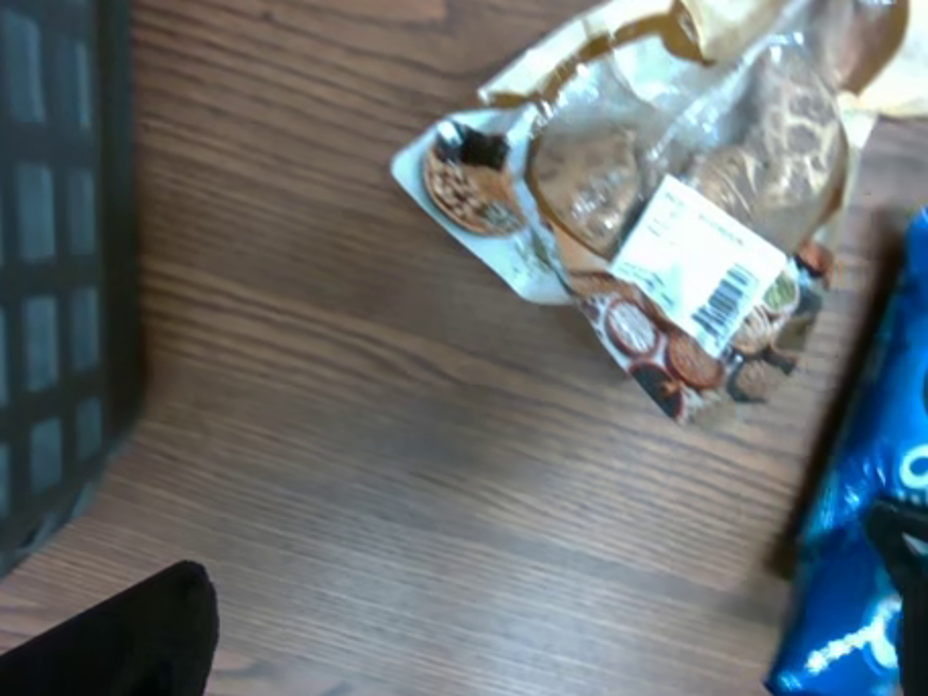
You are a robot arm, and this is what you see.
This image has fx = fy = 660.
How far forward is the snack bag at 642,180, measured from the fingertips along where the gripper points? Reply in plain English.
Ignoring sideways offset, the snack bag at 642,180 is ahead of the fingertips along the approach axis by 13.9 cm.
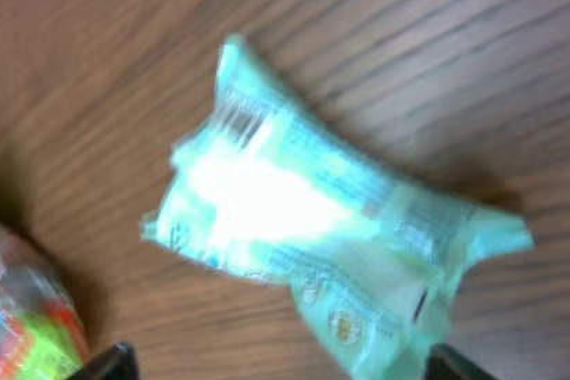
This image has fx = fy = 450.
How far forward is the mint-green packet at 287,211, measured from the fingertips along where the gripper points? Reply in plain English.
Ignoring sideways offset, the mint-green packet at 287,211 is ahead of the fingertips along the approach axis by 6.3 cm.
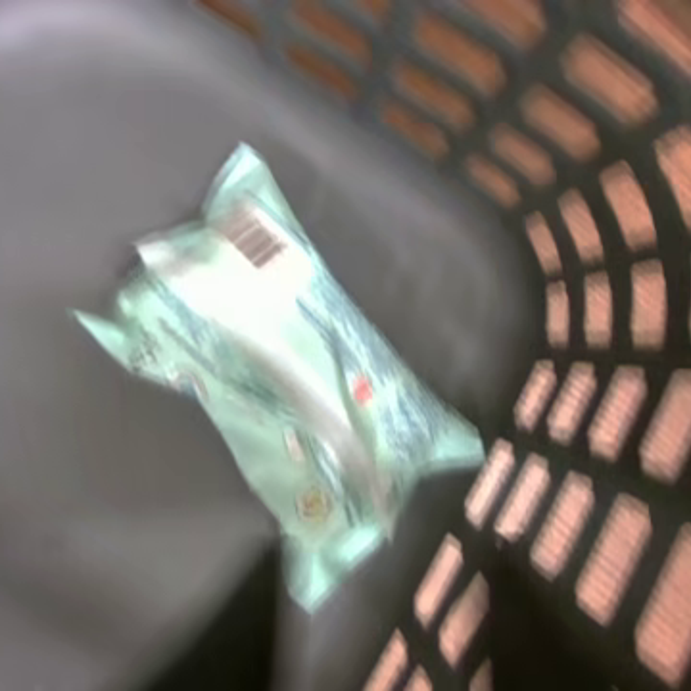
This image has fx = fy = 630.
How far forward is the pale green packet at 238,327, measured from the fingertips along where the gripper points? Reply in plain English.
Ignoring sideways offset, the pale green packet at 238,327 is ahead of the fingertips along the approach axis by 9.9 cm.
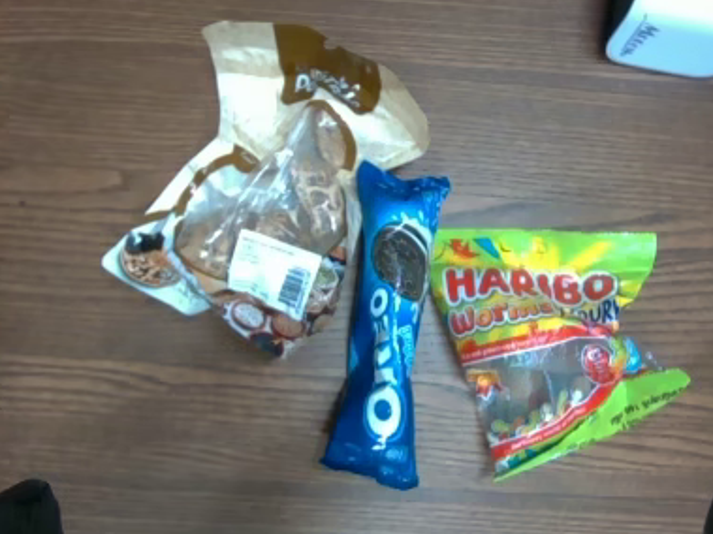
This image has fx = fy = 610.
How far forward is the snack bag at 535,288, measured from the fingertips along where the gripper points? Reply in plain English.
Ignoring sideways offset, the snack bag at 535,288 is ahead of the fingertips along the approach axis by 28.3 cm.
